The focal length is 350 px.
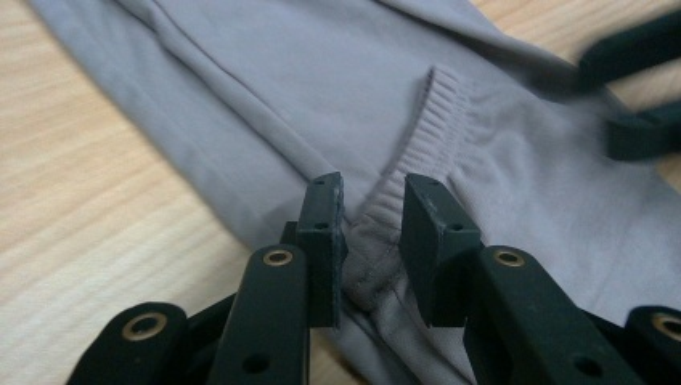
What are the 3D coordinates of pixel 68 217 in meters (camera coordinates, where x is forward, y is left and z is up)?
(0.114, 0.090, -0.008)

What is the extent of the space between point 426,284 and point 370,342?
2.7 cm

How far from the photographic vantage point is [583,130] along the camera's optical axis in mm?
160

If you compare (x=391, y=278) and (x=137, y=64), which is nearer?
(x=391, y=278)

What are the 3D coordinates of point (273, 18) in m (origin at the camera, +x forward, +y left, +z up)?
(0.168, 0.032, 0.085)

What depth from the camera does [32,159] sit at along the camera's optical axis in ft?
0.396

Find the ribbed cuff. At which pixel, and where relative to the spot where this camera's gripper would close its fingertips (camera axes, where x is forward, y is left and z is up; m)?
(437, 113), offset (0.029, -0.030, 0.040)

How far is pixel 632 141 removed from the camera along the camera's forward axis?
4.79 inches

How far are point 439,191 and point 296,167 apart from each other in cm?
5.2

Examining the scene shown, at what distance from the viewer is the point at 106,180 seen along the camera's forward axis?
122 millimetres

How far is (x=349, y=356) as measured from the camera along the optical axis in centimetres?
9.2

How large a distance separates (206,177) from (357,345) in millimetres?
78

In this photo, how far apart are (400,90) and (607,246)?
10.0cm

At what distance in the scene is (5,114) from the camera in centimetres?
12.7

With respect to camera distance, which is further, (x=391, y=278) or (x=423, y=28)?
(x=423, y=28)

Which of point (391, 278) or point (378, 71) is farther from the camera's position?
point (378, 71)

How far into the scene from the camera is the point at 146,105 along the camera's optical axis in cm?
13.7

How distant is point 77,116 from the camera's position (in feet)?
0.432
